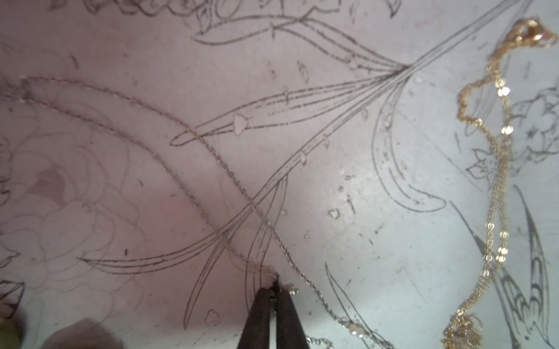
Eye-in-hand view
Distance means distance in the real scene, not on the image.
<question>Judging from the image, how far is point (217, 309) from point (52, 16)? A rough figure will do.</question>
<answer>Straight line: 11 centimetres.</answer>
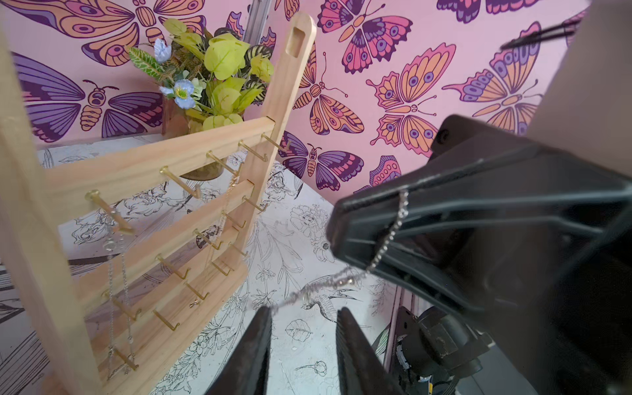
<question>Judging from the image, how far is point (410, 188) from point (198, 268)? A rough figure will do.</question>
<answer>Straight line: 29 centimetres.</answer>
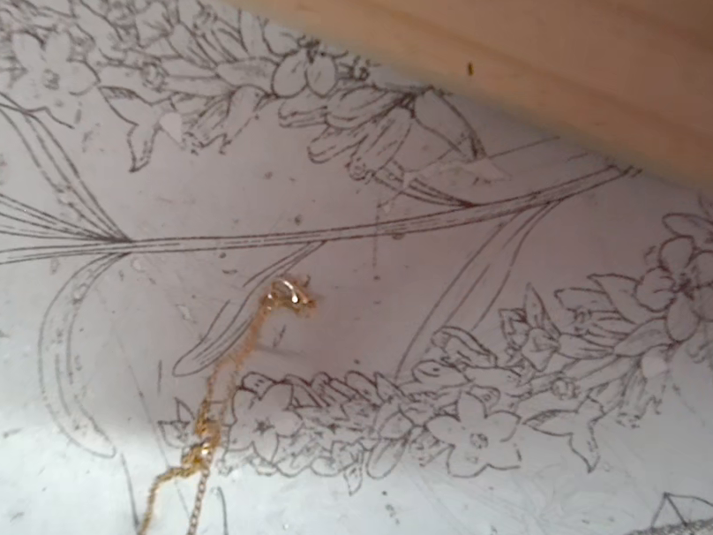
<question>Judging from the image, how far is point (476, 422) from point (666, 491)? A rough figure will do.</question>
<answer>Straight line: 5 centimetres.</answer>
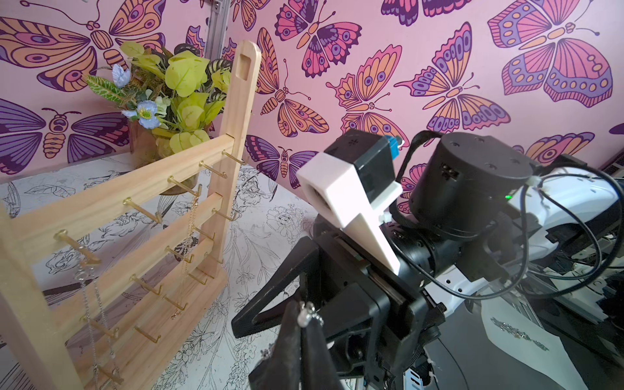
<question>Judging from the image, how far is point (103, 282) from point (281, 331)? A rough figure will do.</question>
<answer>Straight line: 20 centimetres.</answer>
